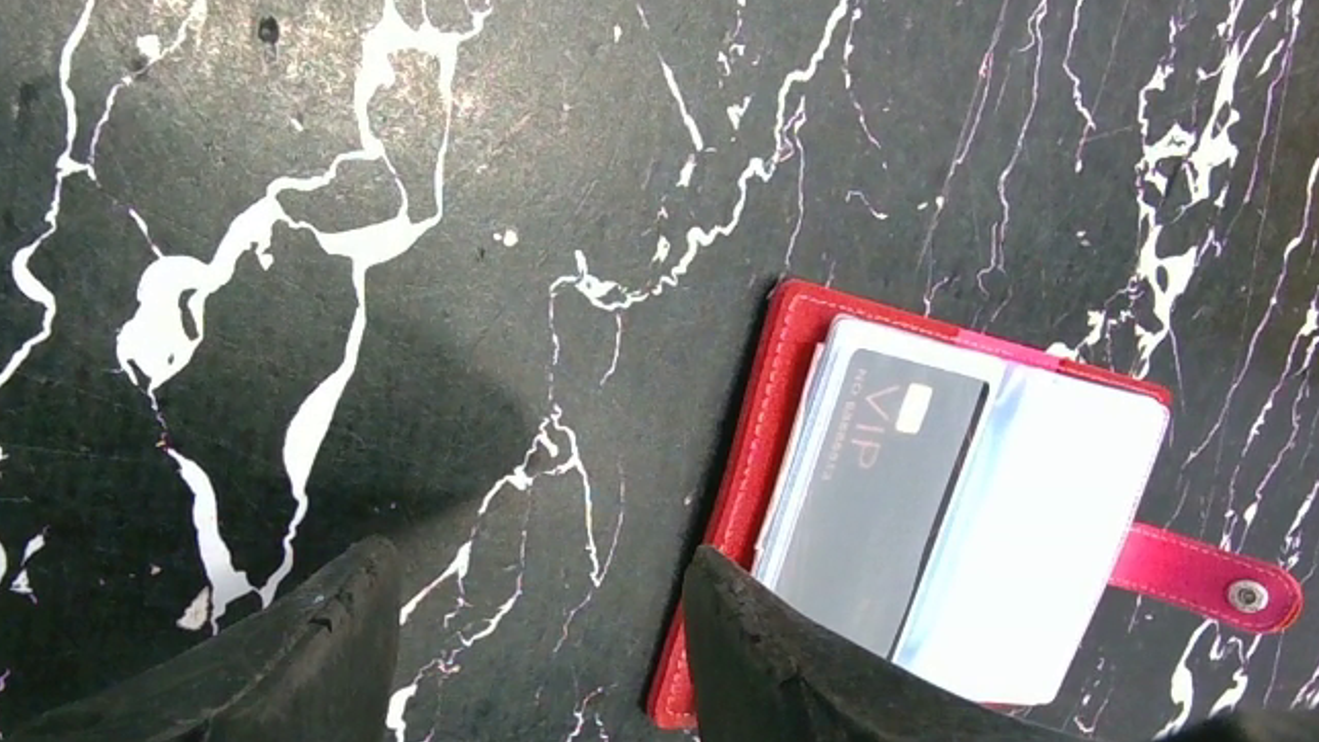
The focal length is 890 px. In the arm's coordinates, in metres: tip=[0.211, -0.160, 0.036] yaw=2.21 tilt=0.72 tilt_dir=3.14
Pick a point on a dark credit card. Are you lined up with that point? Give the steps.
Dark credit card: pixel (908, 410)
Spot straight below the gripper: (483, 515)
Gap right in the picture ~ 0.099 m
Gap up in the picture ~ 0.011 m
Picture right, in the arm's axes = (cos(yaw), sin(yaw)) = (cos(2.21), sin(2.21)) = (-0.597, 0.803)
Picture up, in the arm's axes = (-sin(yaw), cos(yaw)) = (-0.803, -0.597)
Move = gap right * picture right + gap up * picture up = 0.099 * (-0.597, 0.803) + 0.011 * (-0.803, -0.597) = (-0.068, 0.073) m
Goal = tip + move = (0.211, -0.160) + (-0.068, 0.073) = (0.143, -0.087) m
Length of the move = sqrt((-0.068)**2 + 0.073**2) = 0.100 m
Lined up (within 0.02 m)? 0.100 >= 0.02, so no
